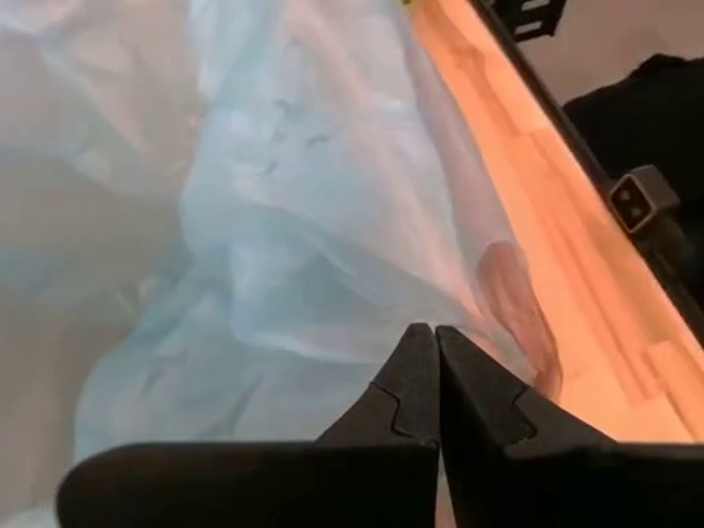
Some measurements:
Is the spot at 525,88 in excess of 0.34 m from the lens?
Yes.
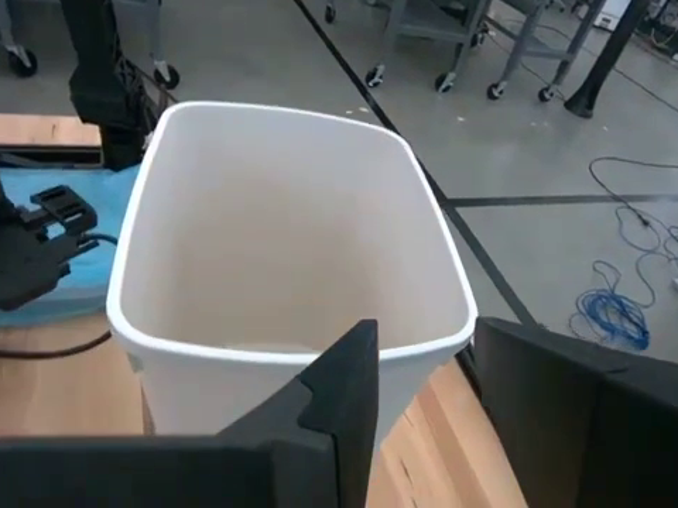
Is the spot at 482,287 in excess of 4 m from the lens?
No.
